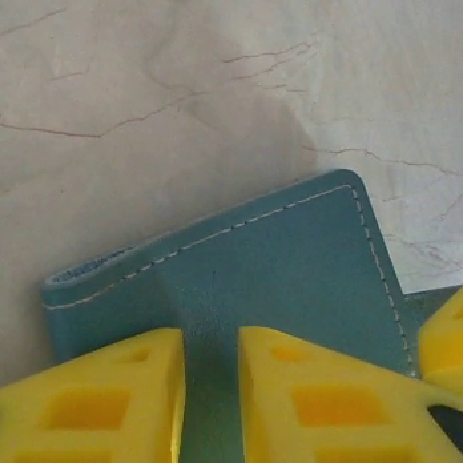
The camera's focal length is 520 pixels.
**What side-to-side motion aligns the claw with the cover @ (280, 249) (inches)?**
It comes to 0.6 inches to the right.

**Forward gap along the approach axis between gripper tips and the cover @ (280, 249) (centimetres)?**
It's 2.3 centimetres.

